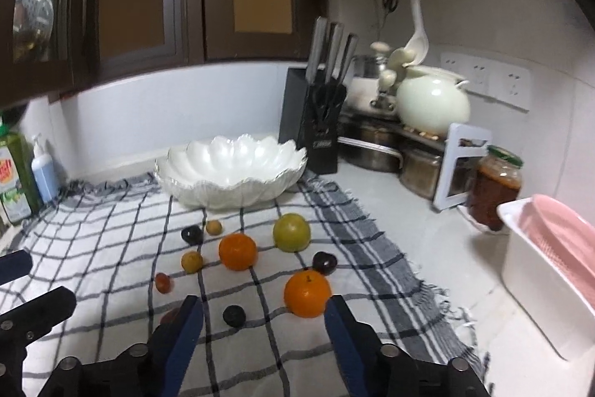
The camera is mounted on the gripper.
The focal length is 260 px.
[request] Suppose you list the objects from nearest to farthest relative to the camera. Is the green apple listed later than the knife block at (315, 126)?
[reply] no
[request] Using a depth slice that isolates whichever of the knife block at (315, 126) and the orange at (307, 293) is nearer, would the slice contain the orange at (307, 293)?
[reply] yes
